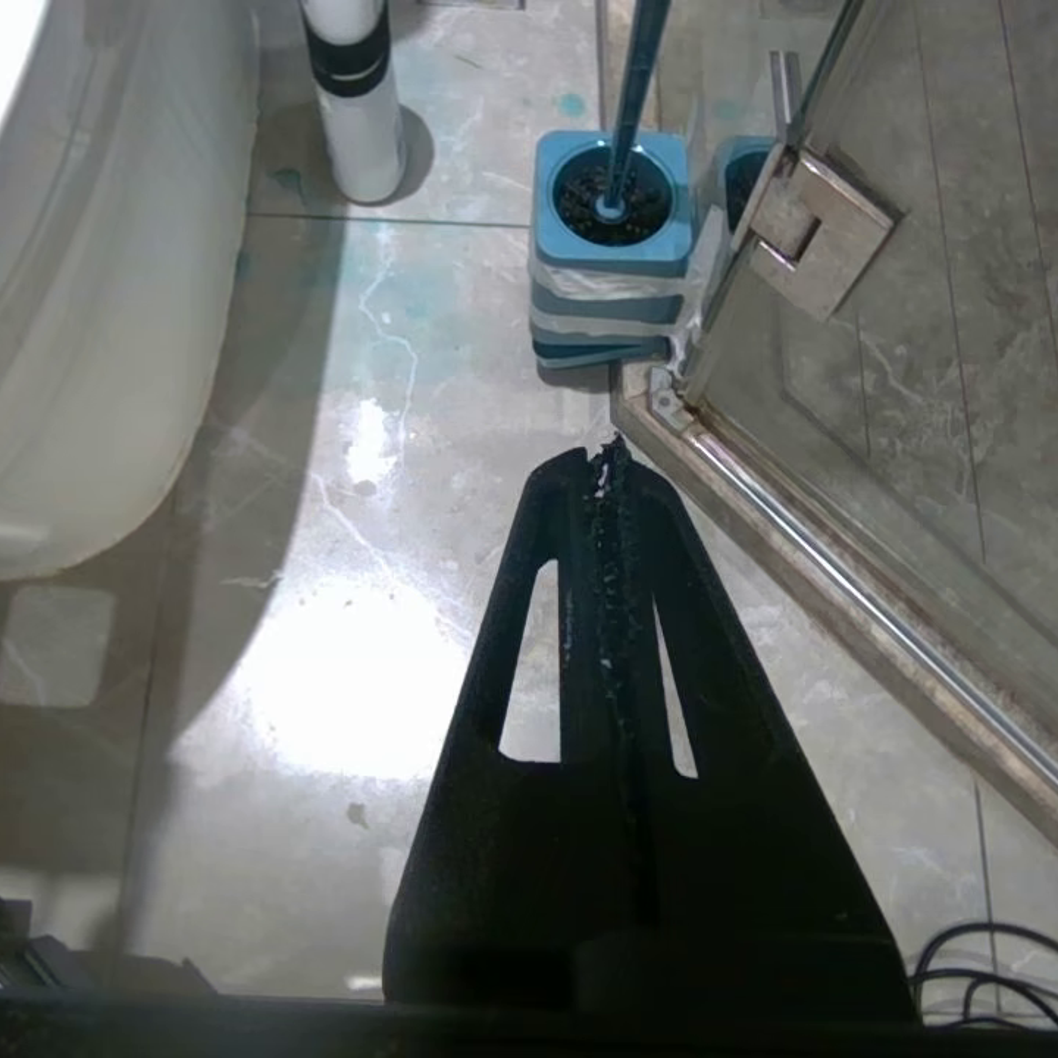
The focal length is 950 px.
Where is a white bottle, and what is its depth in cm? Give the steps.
Location: (359, 93)
Endpoints: (320, 103), (395, 93)
Apparent size = √((395 − 320)² + (103 − 93)²) = 76 px
Actual size ≈ 5.4 cm
Depth = focal length × actual size ÷ apparent size = 950 × 5.4 ÷ 76 = 67.5 cm
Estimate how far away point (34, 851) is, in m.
0.630
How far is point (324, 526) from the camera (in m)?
0.695
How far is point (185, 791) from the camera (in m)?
0.641
